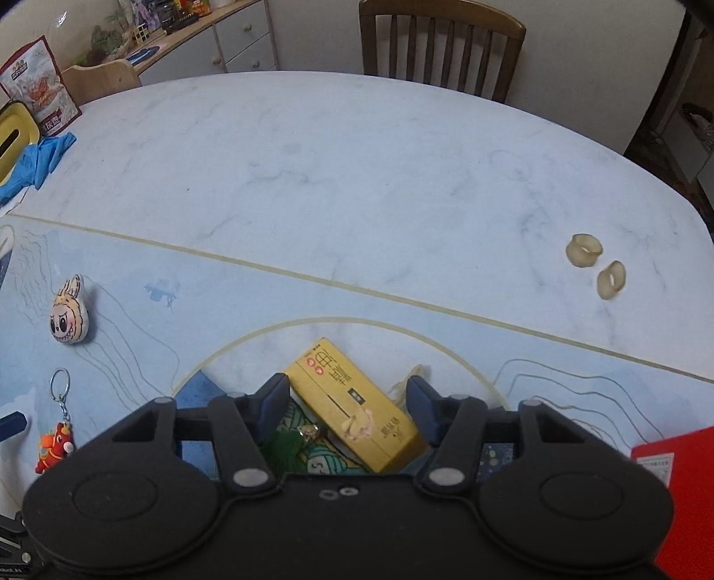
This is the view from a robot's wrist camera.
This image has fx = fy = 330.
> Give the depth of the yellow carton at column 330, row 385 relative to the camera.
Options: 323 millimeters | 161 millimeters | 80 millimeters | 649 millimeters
161 millimeters
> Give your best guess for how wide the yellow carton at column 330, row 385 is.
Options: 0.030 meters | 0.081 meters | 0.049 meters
0.030 meters
